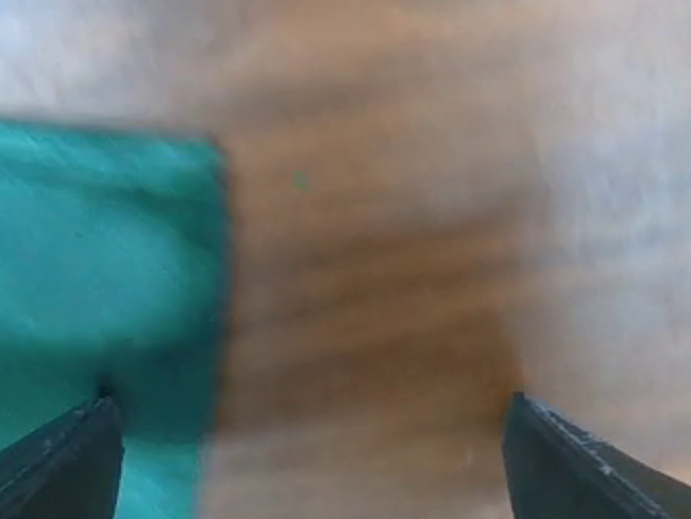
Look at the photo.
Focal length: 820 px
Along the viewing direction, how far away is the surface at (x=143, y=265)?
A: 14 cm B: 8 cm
A
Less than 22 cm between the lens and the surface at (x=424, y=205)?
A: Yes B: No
A
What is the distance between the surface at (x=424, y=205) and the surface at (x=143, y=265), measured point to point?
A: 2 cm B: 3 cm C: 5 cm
C
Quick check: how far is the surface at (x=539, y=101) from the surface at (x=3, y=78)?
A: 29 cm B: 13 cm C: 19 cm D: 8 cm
D
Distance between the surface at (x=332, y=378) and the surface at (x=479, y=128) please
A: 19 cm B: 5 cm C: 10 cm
B
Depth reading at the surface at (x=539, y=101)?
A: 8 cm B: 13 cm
B
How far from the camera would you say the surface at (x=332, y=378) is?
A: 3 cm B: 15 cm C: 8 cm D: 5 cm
B
